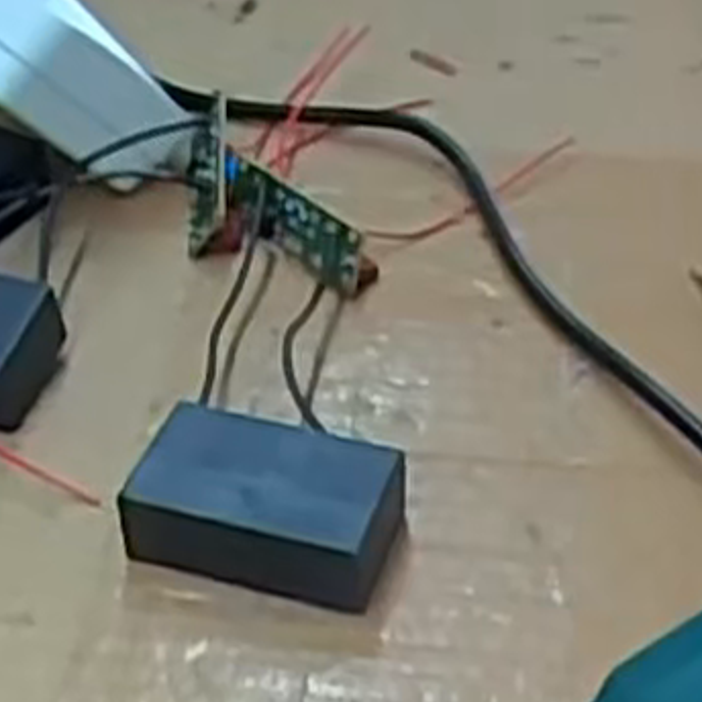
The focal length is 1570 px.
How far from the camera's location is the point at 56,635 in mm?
295

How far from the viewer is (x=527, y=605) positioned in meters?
0.294

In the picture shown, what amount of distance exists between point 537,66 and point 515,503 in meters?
0.170

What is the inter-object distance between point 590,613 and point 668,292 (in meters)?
0.100

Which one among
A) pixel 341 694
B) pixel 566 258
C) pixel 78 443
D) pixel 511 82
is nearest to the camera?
pixel 341 694

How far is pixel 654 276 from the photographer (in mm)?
368

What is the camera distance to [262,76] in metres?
0.458

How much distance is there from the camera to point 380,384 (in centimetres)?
34.0

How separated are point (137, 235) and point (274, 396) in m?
0.070

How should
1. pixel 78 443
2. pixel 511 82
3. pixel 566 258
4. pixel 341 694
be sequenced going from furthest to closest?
pixel 511 82, pixel 566 258, pixel 78 443, pixel 341 694

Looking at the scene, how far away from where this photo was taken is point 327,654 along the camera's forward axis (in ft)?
0.947

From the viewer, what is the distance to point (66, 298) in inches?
14.63

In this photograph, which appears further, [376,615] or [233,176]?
[233,176]

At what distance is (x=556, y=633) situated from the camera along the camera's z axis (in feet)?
0.945

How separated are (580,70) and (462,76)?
0.034m

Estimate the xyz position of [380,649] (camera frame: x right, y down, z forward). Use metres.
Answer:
(0.005, 0.054, 0.287)

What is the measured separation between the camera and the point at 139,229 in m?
0.384

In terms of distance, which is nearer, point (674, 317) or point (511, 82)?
point (674, 317)

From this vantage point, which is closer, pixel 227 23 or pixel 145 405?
pixel 145 405

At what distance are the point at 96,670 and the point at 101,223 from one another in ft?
0.431

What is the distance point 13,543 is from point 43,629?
0.022 meters

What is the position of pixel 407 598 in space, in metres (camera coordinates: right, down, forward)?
(0.011, 0.047, 0.295)

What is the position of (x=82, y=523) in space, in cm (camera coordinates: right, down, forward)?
(-5.3, 3.4, 31.4)
